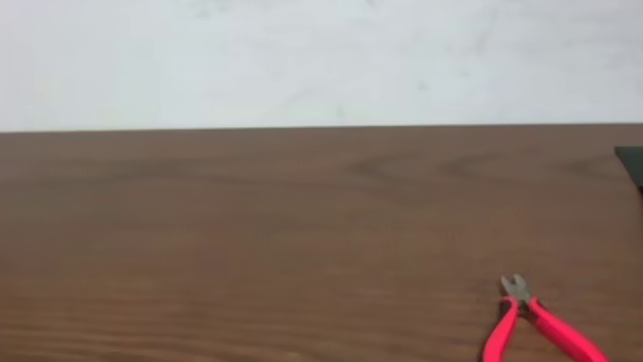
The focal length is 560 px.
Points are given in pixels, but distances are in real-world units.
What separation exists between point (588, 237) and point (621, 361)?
0.422 ft

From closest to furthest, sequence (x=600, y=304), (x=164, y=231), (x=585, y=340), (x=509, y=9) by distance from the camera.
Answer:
(x=585, y=340), (x=600, y=304), (x=164, y=231), (x=509, y=9)

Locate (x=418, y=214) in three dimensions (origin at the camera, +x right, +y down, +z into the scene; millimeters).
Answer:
(80, 28, 458)

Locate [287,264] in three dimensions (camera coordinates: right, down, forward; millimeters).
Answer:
(-25, 62, 410)

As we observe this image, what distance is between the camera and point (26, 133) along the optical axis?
26.86 inches

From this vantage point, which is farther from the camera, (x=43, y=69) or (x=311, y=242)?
(x=43, y=69)

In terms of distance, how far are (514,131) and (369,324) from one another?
32.4 centimetres

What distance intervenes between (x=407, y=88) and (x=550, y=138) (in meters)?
0.155

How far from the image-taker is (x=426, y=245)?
0.419 metres

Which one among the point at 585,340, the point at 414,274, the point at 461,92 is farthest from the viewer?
the point at 461,92

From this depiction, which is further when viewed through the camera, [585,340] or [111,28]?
[111,28]

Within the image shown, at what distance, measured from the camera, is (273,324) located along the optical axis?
1.161ft

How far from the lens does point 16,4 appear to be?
2.015 ft

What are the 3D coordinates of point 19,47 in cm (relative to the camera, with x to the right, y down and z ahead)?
(-33.1, -14.6, 63.6)

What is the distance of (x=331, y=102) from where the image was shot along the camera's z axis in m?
0.617

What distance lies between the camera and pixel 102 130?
0.670 meters

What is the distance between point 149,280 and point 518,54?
0.413 meters

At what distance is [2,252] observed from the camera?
45.5cm

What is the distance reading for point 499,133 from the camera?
585 millimetres

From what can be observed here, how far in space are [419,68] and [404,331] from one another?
1.080 ft

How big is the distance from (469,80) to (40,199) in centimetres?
43.8

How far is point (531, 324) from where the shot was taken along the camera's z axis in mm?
334

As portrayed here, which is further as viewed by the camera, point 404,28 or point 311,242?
point 404,28
